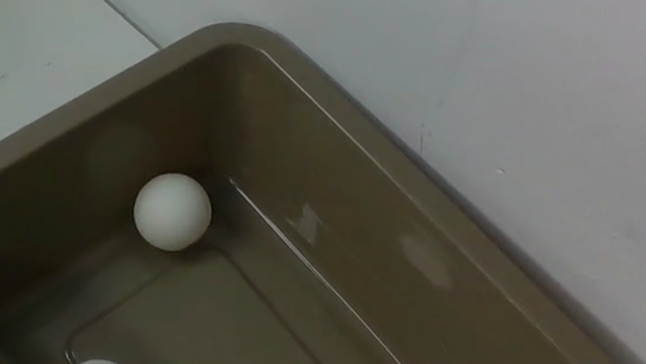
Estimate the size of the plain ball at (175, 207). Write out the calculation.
Actual size ≈ 4.0 cm
Endpoints: (144, 239), (199, 184)
Size in the image = sqrt((199 - 144)^2 + (239 - 184)^2) = 78 px
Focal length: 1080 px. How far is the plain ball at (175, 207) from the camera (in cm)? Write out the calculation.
Distance from the camera = focal length * actual size / size in the image = 1080 * 4.0 / 78 = 55.4 cm
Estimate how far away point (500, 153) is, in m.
0.471
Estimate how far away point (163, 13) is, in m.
0.633
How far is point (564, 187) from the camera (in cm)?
45.3
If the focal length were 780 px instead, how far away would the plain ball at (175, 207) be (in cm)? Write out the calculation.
Distance from the camera = focal length * actual size / size in the image = 780 * 4.0 / 78 = 40.0 cm
